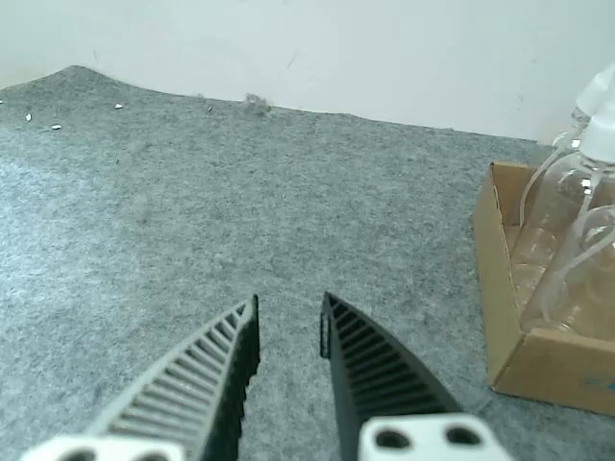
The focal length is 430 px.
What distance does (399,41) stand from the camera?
16.81 inches

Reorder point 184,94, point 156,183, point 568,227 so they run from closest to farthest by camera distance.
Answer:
point 568,227, point 156,183, point 184,94

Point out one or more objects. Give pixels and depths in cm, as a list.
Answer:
- white wall (337, 48): 44.7 cm

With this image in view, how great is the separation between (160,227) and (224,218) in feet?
0.161

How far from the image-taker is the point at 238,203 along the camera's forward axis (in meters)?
0.363

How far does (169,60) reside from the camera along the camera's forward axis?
1.662 ft

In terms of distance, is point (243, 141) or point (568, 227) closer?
point (568, 227)

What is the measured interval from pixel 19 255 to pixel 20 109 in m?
0.255

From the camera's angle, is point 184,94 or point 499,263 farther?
point 184,94

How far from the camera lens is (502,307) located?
0.237 metres

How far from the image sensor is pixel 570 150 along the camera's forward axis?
9.85 inches

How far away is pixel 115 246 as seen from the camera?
1.060 feet

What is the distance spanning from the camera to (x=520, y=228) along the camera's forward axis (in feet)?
1.084

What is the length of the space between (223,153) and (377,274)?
0.687 feet

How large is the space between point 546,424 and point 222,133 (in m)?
0.374

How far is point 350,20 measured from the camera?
1.400 feet

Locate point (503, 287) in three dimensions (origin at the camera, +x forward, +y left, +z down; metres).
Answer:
(0.241, -0.108, 0.031)

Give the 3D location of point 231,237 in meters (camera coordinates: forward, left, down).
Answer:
(0.331, 0.058, 0.004)
